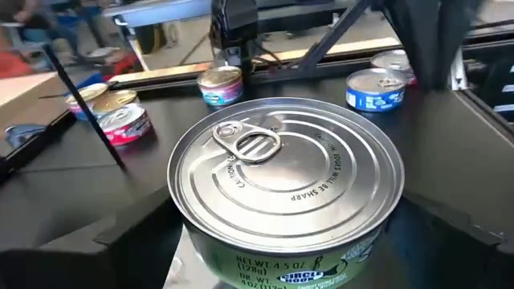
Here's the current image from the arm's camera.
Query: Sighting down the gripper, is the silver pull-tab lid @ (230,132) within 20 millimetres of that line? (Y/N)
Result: N.
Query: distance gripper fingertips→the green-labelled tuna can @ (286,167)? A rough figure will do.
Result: 18 millimetres.
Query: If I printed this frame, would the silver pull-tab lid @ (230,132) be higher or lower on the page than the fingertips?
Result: Higher.
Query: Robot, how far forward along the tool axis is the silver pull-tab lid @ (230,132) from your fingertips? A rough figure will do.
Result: 11 millimetres.
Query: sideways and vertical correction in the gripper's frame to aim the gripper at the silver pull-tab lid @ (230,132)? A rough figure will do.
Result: 22 millimetres left / 23 millimetres up.
